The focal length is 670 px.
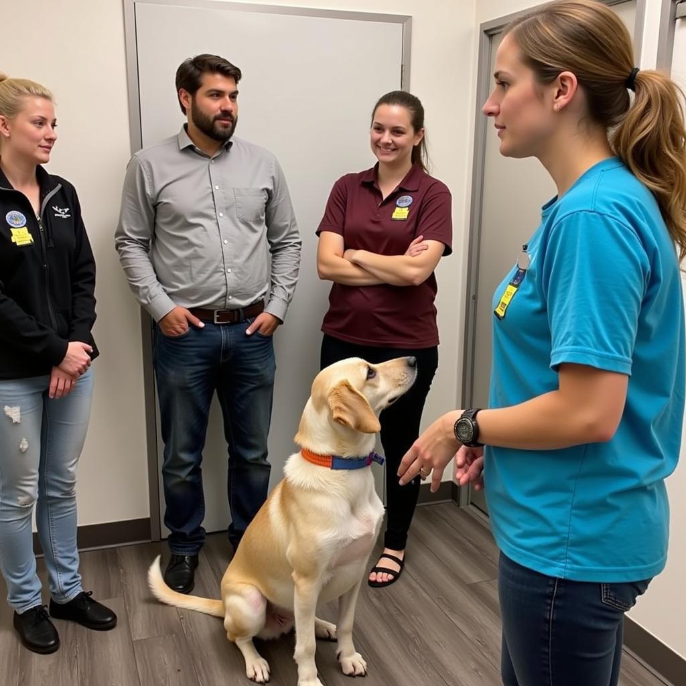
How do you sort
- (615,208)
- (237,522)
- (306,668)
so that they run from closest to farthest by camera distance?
1. (615,208)
2. (306,668)
3. (237,522)

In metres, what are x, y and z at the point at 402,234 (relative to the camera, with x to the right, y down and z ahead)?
(0.24, -0.43, 2.71)

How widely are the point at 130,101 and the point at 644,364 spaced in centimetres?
242

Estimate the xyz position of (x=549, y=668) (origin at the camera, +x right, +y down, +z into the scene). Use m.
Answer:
(0.33, 0.52, 1.07)

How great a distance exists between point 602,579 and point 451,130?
2670mm

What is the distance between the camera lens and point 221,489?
10.5 feet

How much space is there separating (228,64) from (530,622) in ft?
7.50

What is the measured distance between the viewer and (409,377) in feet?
7.02

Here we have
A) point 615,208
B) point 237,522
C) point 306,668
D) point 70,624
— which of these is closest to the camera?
point 615,208

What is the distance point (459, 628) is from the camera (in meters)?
2.50

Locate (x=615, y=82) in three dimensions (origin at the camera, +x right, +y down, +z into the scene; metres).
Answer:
(0.41, -0.39, 1.02)

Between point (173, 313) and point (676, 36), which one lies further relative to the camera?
point (173, 313)

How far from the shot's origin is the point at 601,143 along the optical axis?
3.42 feet

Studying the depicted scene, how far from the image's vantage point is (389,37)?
3070 mm

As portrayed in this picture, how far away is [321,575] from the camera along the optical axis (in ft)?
6.70

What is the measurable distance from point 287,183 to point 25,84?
3.85 feet

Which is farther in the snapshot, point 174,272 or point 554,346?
point 174,272

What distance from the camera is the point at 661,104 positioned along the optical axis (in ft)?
3.29

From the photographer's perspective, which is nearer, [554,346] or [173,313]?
[554,346]

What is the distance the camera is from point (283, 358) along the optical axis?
10.5 ft

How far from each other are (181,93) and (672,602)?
255cm

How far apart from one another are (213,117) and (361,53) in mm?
859

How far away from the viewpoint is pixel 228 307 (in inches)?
107
